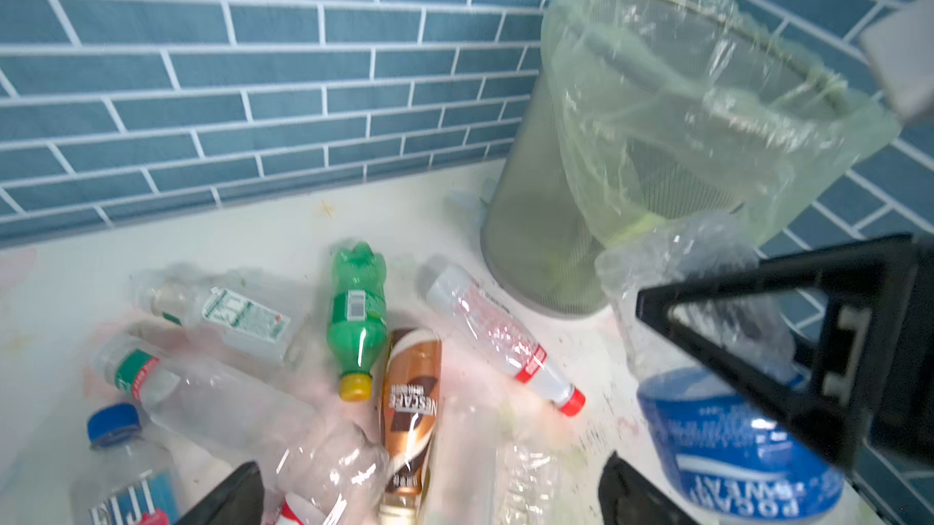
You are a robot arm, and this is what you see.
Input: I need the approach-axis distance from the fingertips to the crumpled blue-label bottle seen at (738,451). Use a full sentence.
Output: In the gripper's forward direction, the gap from the tips to the crumpled blue-label bottle seen at (738,451) measures 0.032 m.
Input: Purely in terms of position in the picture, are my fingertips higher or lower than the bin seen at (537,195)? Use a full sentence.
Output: The fingertips are lower in the picture.
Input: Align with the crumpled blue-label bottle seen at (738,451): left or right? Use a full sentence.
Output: Relative to the end effector, the crumpled blue-label bottle seen at (738,451) falls on the right.
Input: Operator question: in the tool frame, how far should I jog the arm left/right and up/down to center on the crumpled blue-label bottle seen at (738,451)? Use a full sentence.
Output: To line the gripper up with the crumpled blue-label bottle seen at (738,451) in its own frame, it should move 0.126 m to the right and 0.033 m down.
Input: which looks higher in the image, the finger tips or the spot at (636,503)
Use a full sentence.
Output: In the image, the finger tips appear higher than the spot at (636,503).
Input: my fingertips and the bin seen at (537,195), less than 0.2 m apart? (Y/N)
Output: N
